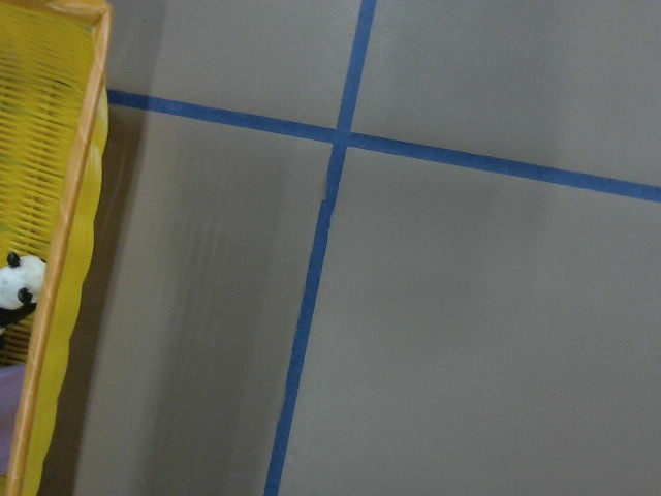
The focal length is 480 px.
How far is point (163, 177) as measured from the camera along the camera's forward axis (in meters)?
0.341

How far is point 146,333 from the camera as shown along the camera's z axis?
0.344 metres

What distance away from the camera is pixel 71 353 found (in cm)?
34.6

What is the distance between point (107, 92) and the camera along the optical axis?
0.342 meters

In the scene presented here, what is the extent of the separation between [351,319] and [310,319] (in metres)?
0.029

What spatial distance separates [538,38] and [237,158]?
8.77 inches

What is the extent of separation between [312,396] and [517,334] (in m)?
0.150

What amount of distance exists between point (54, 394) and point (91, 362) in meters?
0.035

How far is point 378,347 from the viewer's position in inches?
13.22

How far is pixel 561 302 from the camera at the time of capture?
328mm

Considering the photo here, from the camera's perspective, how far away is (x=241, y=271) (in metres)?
0.340

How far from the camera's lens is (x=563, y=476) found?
33.0 cm

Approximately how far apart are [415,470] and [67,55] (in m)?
0.365

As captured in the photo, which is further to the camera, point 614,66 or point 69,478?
point 69,478

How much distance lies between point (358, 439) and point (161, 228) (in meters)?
0.205

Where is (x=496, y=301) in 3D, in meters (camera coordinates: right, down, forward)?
(0.114, 0.038, 0.330)

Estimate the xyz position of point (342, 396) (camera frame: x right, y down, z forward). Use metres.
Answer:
(0.007, 0.106, 0.338)

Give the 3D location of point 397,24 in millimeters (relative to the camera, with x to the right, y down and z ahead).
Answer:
(45, -154, 330)

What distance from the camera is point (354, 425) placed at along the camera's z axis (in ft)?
1.108
